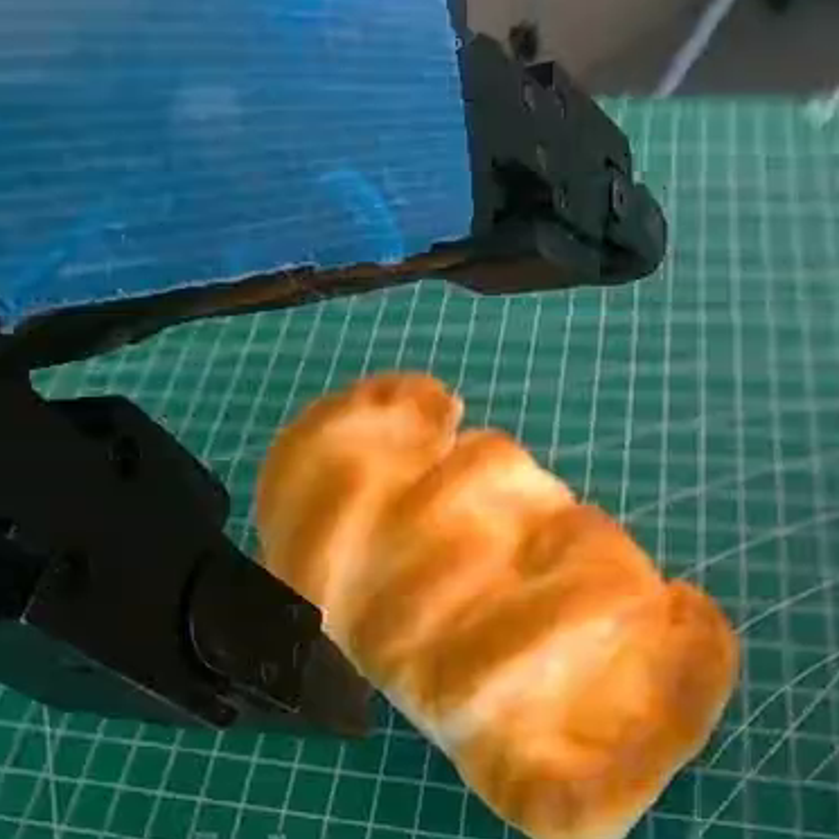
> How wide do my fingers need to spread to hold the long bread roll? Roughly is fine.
about 2 inches
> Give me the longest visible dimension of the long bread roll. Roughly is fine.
about 4 inches
